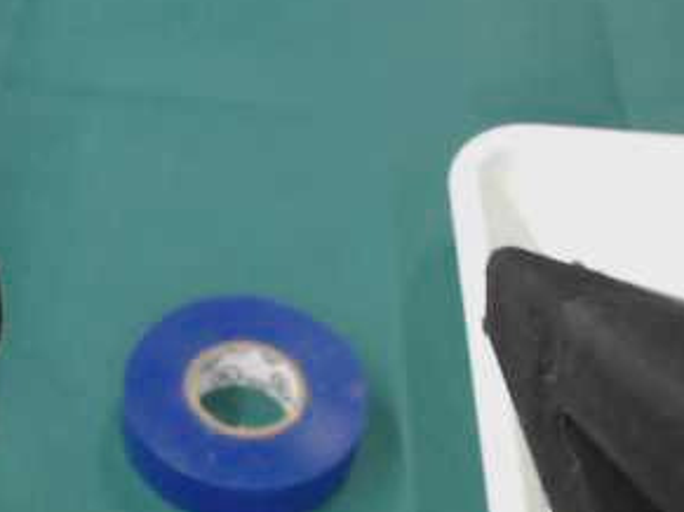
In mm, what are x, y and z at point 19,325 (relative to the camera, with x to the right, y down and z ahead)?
(-101, 22, 474)

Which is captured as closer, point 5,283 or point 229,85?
point 5,283

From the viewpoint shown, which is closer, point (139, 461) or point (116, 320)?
point (139, 461)

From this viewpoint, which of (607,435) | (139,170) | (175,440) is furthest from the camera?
(139,170)

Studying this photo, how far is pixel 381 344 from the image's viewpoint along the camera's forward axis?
490mm

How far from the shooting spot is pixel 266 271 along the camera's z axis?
505 mm

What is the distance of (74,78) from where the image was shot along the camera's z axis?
1.832ft

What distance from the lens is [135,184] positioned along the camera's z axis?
524 millimetres

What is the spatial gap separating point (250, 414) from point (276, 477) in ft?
0.121

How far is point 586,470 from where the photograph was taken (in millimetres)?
133

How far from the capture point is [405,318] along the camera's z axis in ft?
1.636

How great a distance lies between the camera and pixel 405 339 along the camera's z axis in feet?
1.617

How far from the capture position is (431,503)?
449 millimetres

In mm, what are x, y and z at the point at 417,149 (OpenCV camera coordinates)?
(27, -39, 558)

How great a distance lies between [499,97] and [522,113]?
12 millimetres

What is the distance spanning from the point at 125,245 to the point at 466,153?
116 mm

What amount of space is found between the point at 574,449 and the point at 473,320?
12.45 inches

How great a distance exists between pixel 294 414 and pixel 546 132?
0.134 meters

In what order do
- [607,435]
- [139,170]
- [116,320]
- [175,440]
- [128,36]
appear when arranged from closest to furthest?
[607,435]
[175,440]
[116,320]
[139,170]
[128,36]

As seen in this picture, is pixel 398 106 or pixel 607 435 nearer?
pixel 607 435

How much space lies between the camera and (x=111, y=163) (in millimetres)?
530

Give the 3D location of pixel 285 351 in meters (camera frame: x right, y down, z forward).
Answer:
(-0.017, 0.029, 0.459)

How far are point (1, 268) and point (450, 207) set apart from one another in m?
0.158
